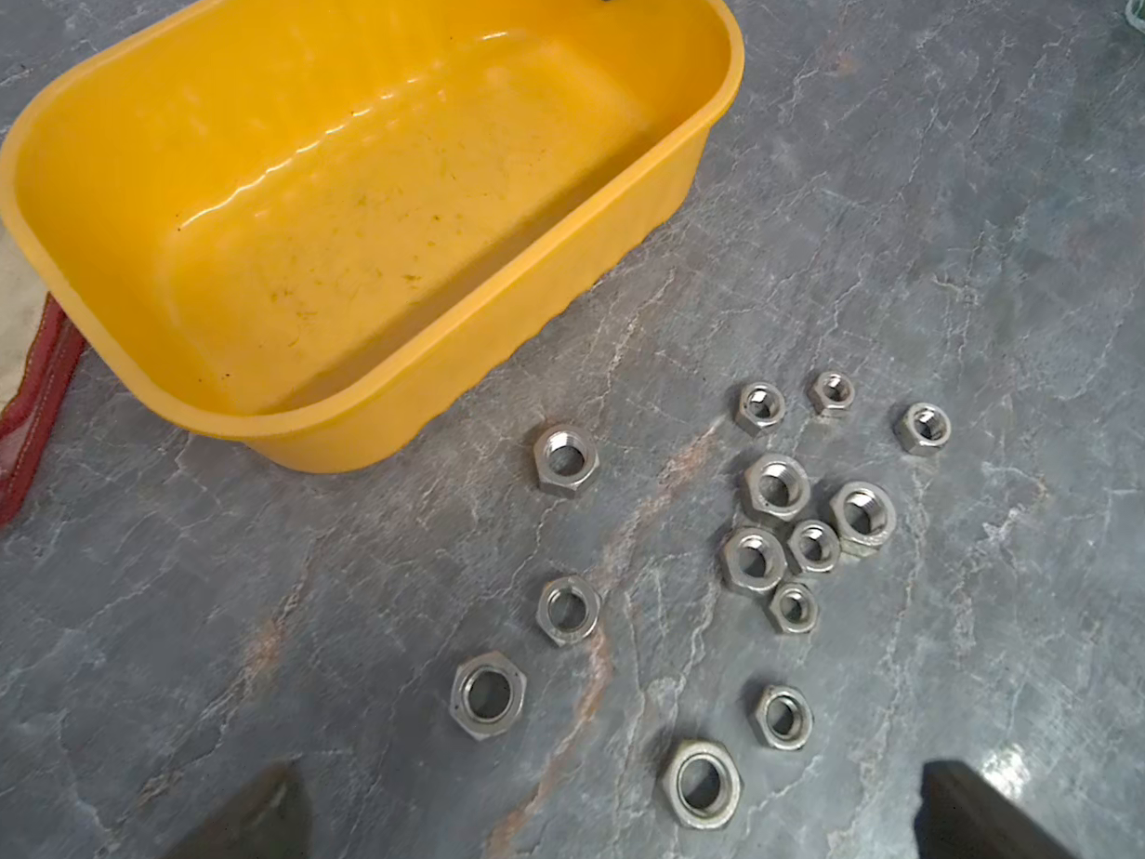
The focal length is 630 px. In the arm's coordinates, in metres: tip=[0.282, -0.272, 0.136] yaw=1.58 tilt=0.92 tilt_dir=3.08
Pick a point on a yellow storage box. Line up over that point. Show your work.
Yellow storage box: pixel (361, 178)
Spot straight below the gripper: (575, 774)
Gap right in the image ~ -0.101 m
Gap up in the image ~ 0.229 m
Image right, in the arm's axes = (cos(yaw), sin(yaw)) = (cos(1.58), sin(1.58)) = (-0.009, 1.000)
Image up, in the arm's axes = (-sin(yaw), cos(yaw)) = (-1.000, -0.009)
Move = gap right * image right + gap up * image up = -0.101 * (-0.009, 1.000) + 0.229 * (-1.000, -0.009) = (-0.228, -0.103) m
Target = tip + move = (0.282, -0.272) + (-0.228, -0.103) = (0.054, -0.375) m
Distance to move = sqrt((-0.228)**2 + (-0.103)**2) = 0.250 m
Lined up before the move (within 0.02 m)? 0.250 >= 0.02, so no
